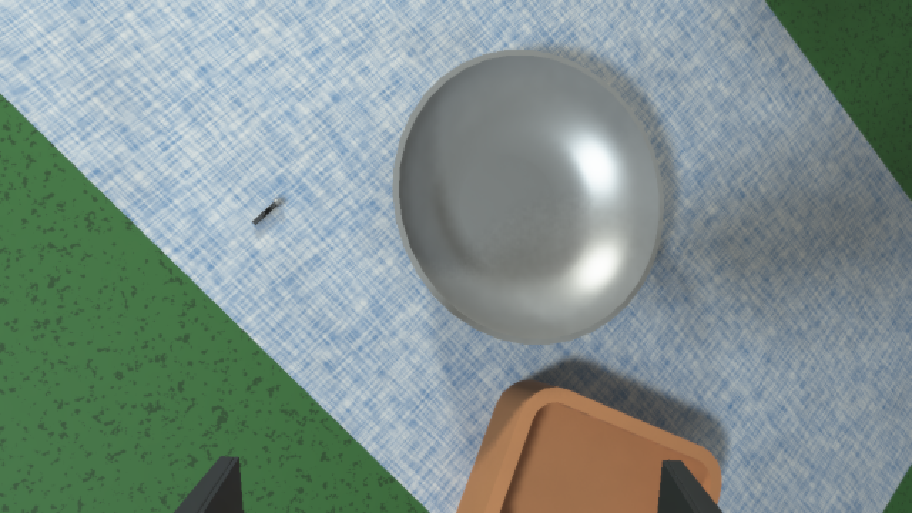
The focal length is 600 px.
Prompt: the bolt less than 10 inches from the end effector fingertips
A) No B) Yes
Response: B)

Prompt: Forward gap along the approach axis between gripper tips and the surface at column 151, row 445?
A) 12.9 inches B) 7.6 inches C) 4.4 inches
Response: C)

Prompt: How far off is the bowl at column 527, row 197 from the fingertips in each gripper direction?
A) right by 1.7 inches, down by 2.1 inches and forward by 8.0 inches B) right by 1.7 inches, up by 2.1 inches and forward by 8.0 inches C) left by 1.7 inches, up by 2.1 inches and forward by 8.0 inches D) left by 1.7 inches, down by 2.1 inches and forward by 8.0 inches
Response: B)

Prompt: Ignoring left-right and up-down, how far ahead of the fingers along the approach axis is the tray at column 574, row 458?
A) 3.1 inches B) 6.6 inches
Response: B)

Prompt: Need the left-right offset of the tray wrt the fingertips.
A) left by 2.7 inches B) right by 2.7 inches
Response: B)

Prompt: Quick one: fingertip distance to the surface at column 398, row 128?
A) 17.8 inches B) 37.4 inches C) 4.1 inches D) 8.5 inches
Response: D)

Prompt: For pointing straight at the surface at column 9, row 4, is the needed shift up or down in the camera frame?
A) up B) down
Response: A)

